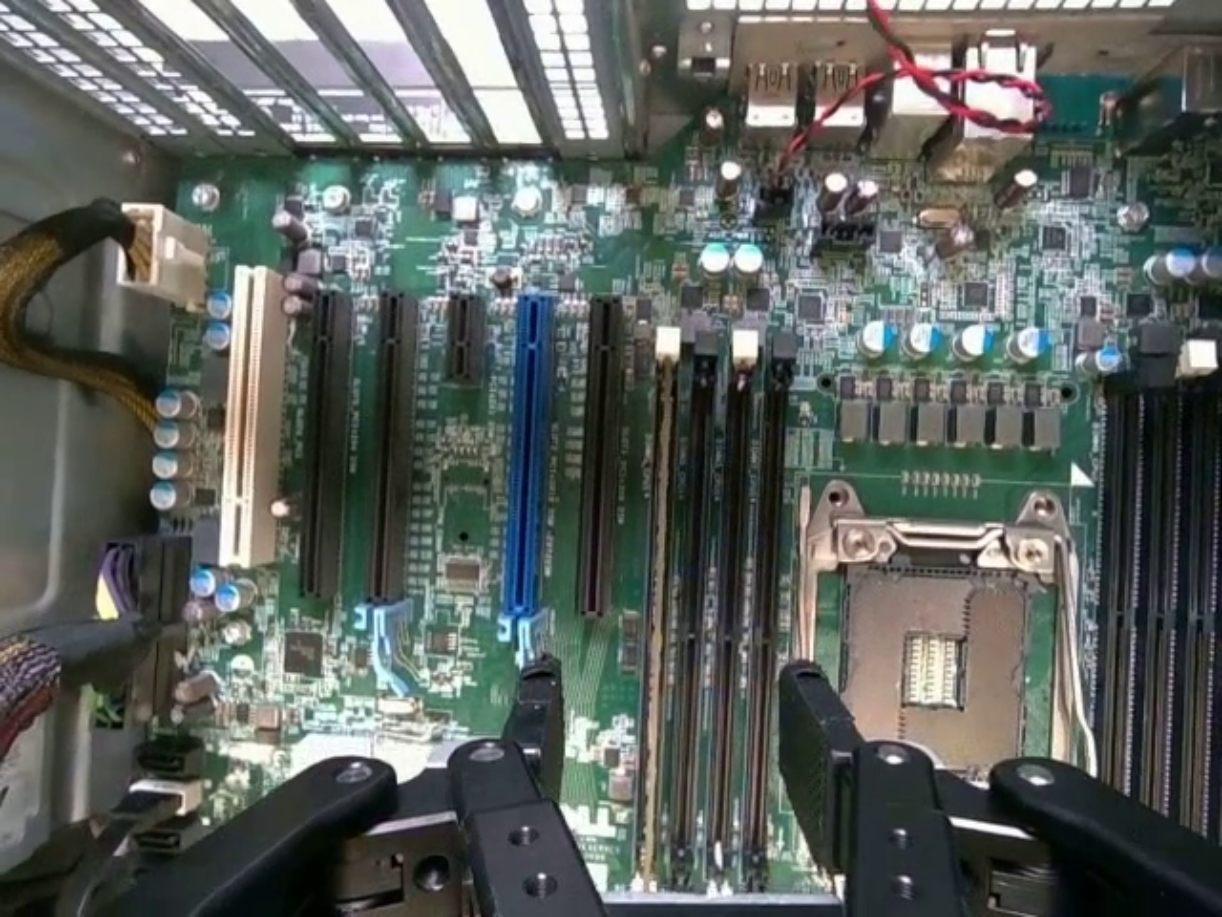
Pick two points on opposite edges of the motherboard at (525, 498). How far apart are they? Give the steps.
Real span ≈ 27.4 cm
Opposite edges: (163, 511), (1108, 479)
Span in the image = √((1108 − 163)² + (511 − 479)²) = 946 px
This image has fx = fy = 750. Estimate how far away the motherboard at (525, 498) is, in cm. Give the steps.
Depth = focal length × real span / span in the image = 750 × 27.4 / 946 = 21.7 cm
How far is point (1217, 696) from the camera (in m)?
0.20
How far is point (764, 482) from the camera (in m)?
0.21
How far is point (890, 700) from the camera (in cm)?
20.8
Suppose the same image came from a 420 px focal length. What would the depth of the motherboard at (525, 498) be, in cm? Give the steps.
Depth = focal length × real span / span in the image = 420 × 27.4 / 946 = 12.2 cm
